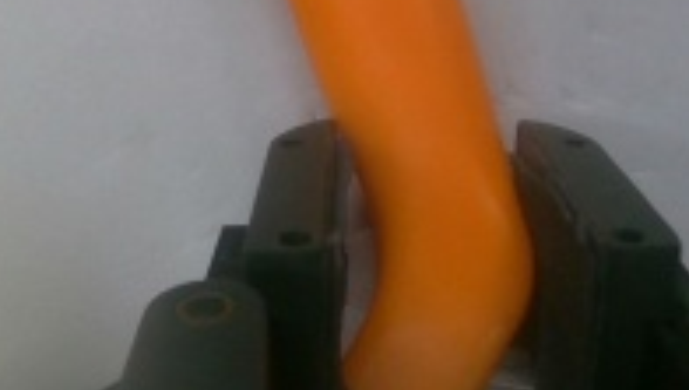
Does the camera see the point at <648, 212> from a shorter distance than the point at <687, 244>? Reply YES or NO.
YES.

Which one is more in the foreground, the point at <181, 68> or the point at <606, 205>?
The point at <606, 205>.

How far does the camera sit from the point at <430, 89>?
~8.9 cm.

